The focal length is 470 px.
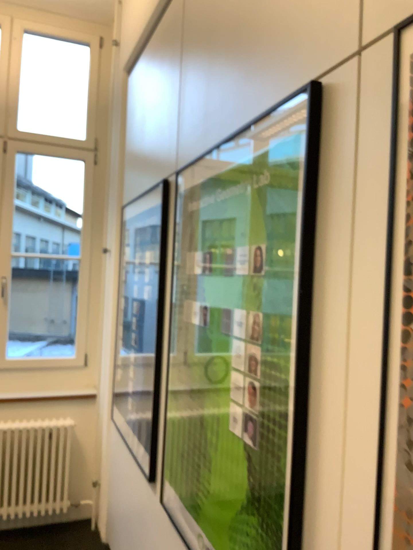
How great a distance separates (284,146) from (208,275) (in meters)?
0.51

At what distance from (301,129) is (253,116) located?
0.88 ft

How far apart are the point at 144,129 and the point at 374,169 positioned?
175cm

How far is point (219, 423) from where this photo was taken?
4.34 feet

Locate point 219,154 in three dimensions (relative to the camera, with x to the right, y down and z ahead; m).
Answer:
(0.04, -0.35, 1.43)

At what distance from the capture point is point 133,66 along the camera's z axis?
2.56 m

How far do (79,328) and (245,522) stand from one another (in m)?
2.59

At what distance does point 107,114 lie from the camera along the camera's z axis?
321cm

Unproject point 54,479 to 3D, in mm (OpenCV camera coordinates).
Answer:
(-1010, 1399, 3096)

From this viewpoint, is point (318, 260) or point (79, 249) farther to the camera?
point (79, 249)

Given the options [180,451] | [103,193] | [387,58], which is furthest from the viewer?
[103,193]

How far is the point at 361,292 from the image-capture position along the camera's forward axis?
0.84 metres

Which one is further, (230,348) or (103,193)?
(103,193)

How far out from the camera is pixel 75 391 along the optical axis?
3.28 m

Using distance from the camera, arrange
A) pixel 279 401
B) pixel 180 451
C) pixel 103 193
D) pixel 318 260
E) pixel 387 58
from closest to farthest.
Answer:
pixel 387 58, pixel 318 260, pixel 279 401, pixel 180 451, pixel 103 193

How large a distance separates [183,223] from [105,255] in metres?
1.31

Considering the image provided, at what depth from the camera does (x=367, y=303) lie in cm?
82

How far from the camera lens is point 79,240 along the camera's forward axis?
3.57 metres

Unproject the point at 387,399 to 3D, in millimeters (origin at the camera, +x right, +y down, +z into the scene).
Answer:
(284, 205, 729)

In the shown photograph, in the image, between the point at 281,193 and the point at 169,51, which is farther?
the point at 169,51

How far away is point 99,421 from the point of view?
10.1 feet

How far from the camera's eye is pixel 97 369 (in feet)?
11.0

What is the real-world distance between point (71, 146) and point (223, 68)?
89.1 inches
